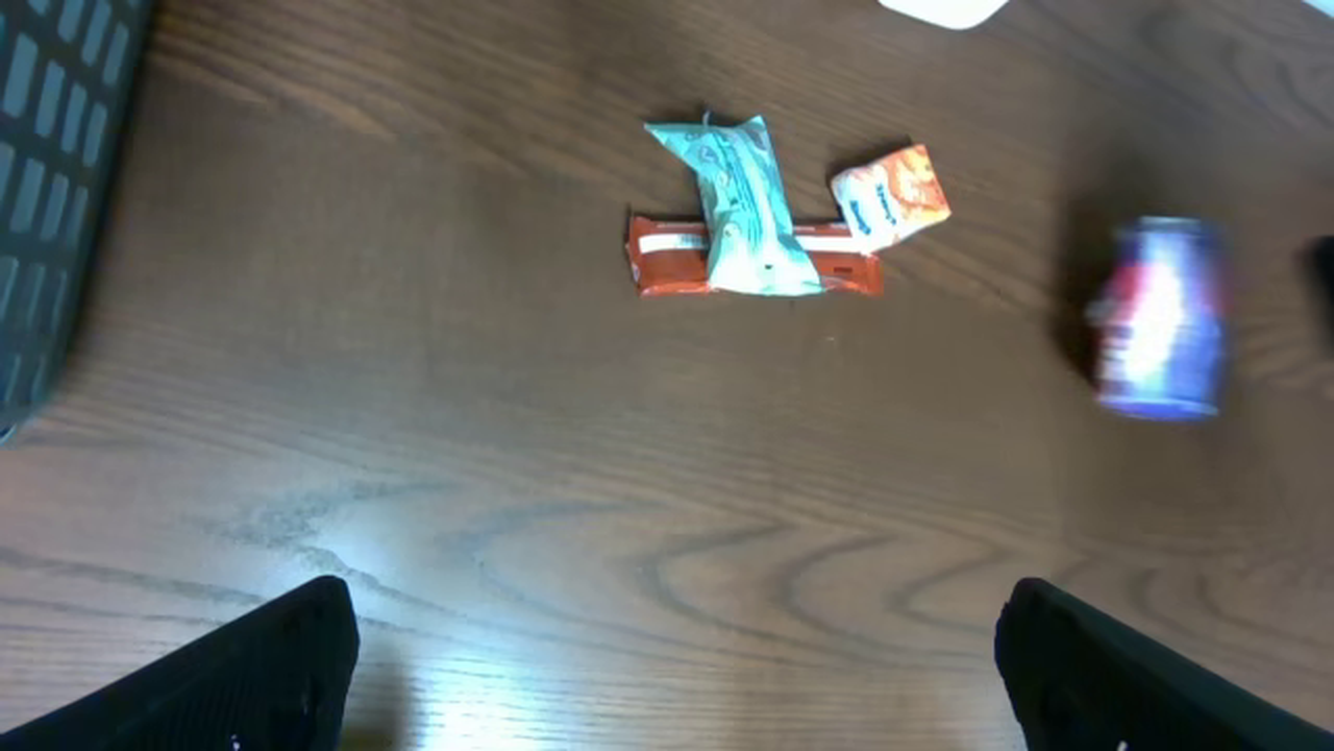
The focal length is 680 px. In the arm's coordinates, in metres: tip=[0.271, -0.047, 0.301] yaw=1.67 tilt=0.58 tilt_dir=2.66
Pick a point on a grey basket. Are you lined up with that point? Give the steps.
Grey basket: pixel (71, 40)
Going straight down, the gripper lands at: (484, 442)
Error right in the image ≈ -0.163 m
Error up in the image ≈ 0.162 m
Image right, in the arm's axes = (cos(yaw), sin(yaw)) = (cos(1.67), sin(1.67)) = (-0.099, 0.995)
Image up, in the arm's axes = (-sin(yaw), cos(yaw)) = (-0.995, -0.099)
Move = error right · image right + error up · image up = -0.163 · (-0.099, 0.995) + 0.162 · (-0.995, -0.099) = (-0.145, -0.178) m
Goal = tip + move = (0.271, -0.047) + (-0.145, -0.178) = (0.126, -0.225) m
Length of the move = √((-0.145)² + (-0.178)²) = 0.230 m
Lined up (within 0.02 m)? 0.230 ≥ 0.02, so no
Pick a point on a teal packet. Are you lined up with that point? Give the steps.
Teal packet: pixel (761, 263)
Going straight down, the gripper lands at: (484, 442)
Error right in the image ≈ 0.143 m
Error up in the image ≈ 0.101 m
Image right, in the arm's axes = (cos(yaw), sin(yaw)) = (cos(1.67), sin(1.67)) = (-0.099, 0.995)
Image up, in the arm's axes = (-sin(yaw), cos(yaw)) = (-0.995, -0.099)
Move = error right · image right + error up · image up = 0.143 · (-0.099, 0.995) + 0.101 · (-0.995, -0.099) = (-0.115, 0.132) m
Goal = tip + move = (0.271, -0.047) + (-0.115, 0.132) = (0.156, 0.085) m
Length of the move = √((-0.115)² + 0.132²) = 0.175 m
Lined up (within 0.02 m)? 0.175 ≥ 0.02, so no
